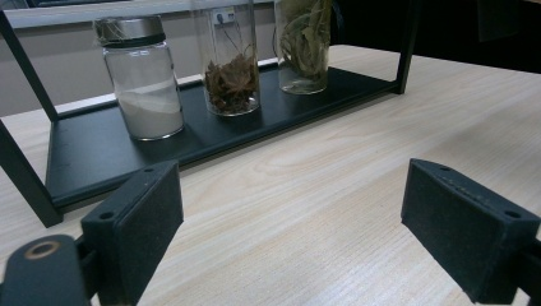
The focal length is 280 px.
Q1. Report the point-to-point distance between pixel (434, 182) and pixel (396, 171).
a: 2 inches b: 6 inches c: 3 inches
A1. b

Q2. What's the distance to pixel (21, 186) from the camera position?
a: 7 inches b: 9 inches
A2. a

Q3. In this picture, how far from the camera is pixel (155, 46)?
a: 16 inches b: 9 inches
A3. b

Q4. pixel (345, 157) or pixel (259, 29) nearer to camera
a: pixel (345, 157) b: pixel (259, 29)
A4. a

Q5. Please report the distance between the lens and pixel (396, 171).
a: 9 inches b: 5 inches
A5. a

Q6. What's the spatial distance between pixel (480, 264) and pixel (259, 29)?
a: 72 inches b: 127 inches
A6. a

